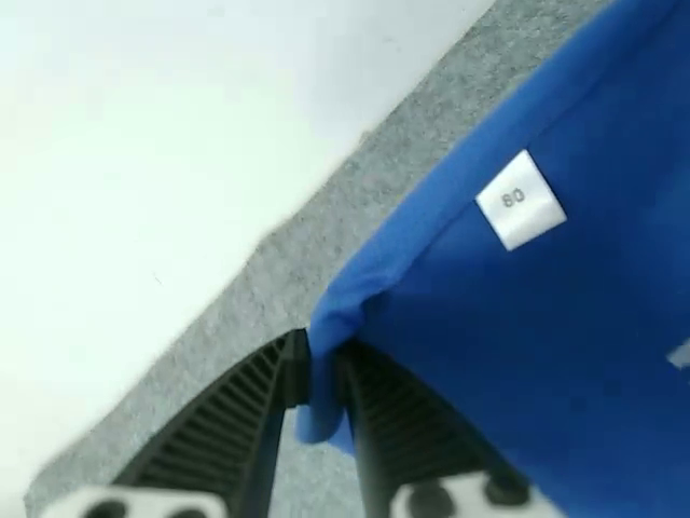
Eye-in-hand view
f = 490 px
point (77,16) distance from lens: 21 cm
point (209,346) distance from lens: 37 cm
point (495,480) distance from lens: 8 cm
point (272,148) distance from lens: 31 cm
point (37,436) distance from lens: 42 cm
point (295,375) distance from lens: 12 cm
